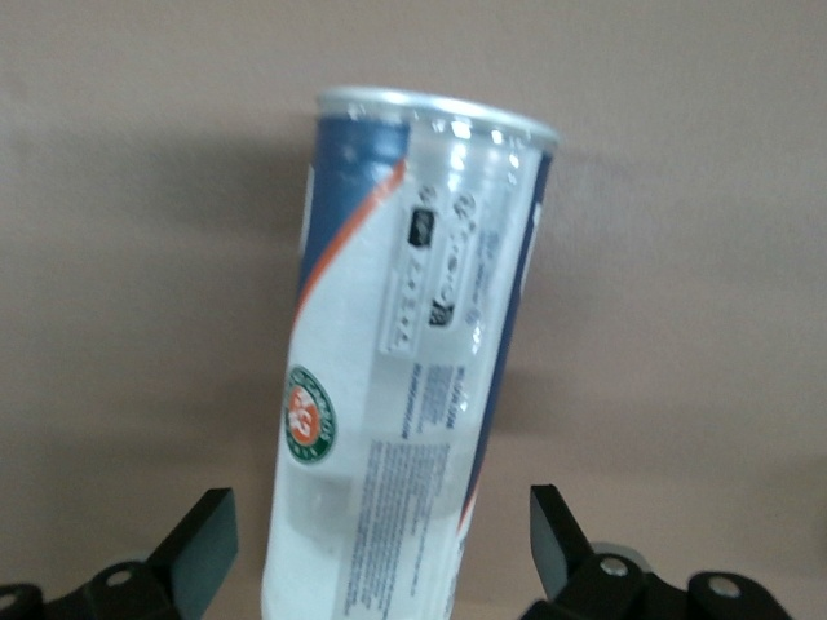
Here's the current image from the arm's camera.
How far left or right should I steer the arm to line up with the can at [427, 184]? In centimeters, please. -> 1.3 centimeters to the right
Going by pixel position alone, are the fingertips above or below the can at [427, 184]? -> below
